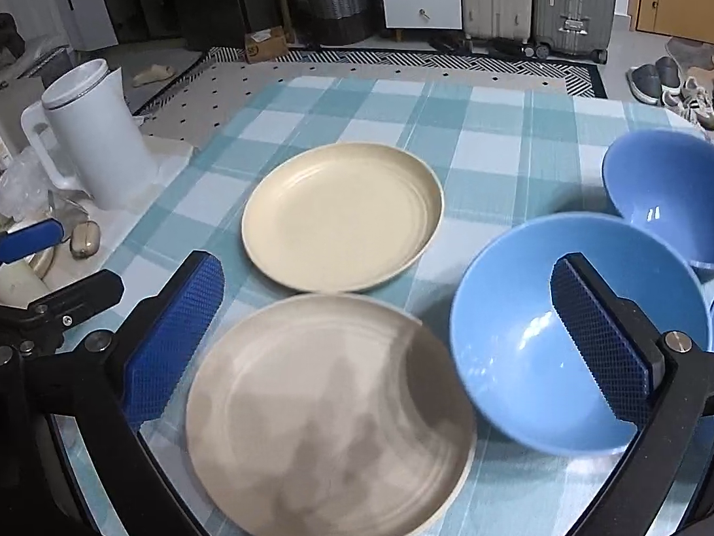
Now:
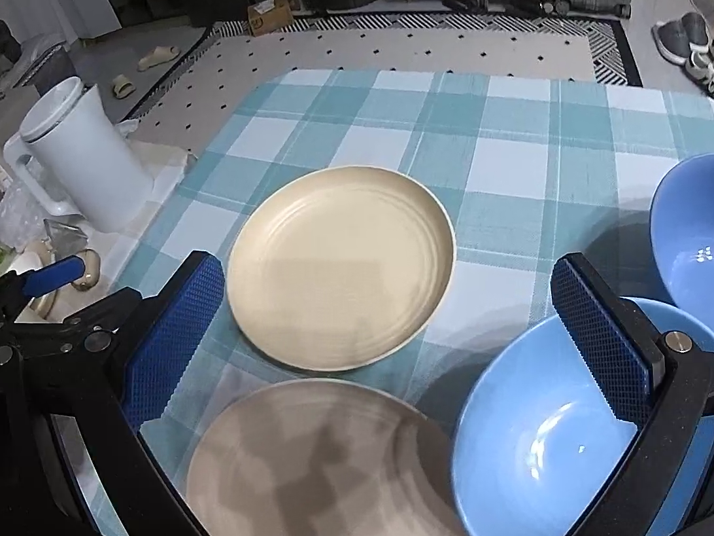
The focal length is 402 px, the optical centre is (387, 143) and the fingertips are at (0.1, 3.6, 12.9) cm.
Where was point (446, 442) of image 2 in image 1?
[441, 346]
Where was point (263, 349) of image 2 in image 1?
[271, 276]
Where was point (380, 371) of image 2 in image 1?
[376, 295]
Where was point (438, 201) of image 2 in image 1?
[431, 170]
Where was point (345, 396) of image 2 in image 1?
[345, 312]
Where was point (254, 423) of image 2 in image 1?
[257, 341]
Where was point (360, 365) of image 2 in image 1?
[360, 287]
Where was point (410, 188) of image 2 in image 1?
[408, 160]
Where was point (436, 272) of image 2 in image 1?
[426, 223]
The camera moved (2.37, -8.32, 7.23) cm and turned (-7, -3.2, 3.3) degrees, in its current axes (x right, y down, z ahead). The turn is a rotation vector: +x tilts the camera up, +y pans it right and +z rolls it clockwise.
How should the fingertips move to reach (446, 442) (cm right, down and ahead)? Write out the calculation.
Match in image 1: (441, 346)
Lens distortion: too large to triangulate
Depth ≈ 21.4 cm
Right of the camera ≈ 4.0 cm
Down from the camera ≈ 20.2 cm
Offset = (right, down, depth) - fingertips = (4.0, 20.2, 21.4) - (0.1, 3.6, 12.9) = (3.9, 16.6, 8.5) cm
Between the fingers? no
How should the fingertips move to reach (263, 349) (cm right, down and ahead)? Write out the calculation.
Match in image 1: (271, 276)
Lens distortion: too large to triangulate
Depth ≈ 28.8 cm
Right of the camera ≈ -10.2 cm
Down from the camera ≈ 16.9 cm
Offset = (right, down, depth) - fingertips = (-10.2, 16.9, 28.8) - (0.1, 3.6, 12.9) = (-10.3, 13.3, 15.9) cm
Between the fingers? no
